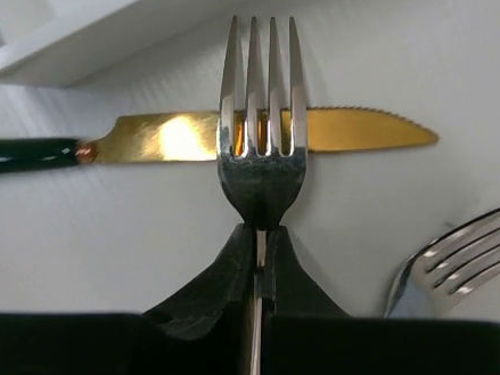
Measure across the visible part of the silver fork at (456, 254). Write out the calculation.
True size: about 2.3 cm
Endpoints: (443, 234), (479, 287)
Size in the image = sqrt((479 - 443)^2 + (287 - 234)^2) = 64 px
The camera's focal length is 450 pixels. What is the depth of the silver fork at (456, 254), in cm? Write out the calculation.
Depth = focal length * true size / size in the image = 450 * 2.3 / 64 = 16.2 cm
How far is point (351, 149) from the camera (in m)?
0.146
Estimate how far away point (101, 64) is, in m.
0.138
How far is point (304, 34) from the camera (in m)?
0.142
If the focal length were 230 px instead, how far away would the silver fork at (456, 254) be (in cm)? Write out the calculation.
Depth = focal length * true size / size in the image = 230 * 2.3 / 64 = 8.3 cm
